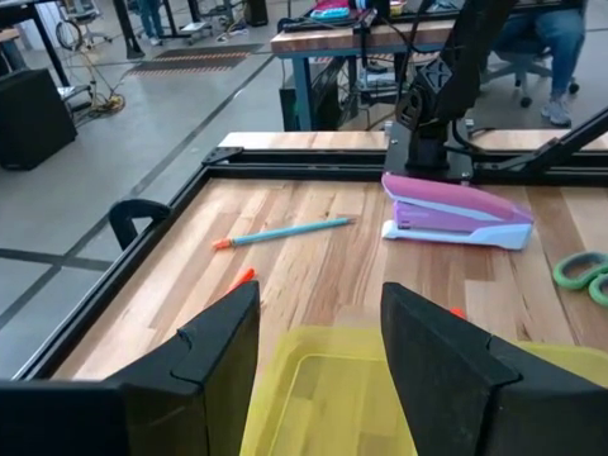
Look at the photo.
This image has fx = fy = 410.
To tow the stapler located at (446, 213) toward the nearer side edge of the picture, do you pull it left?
no
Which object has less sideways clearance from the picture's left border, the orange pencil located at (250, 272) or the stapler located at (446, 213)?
the orange pencil
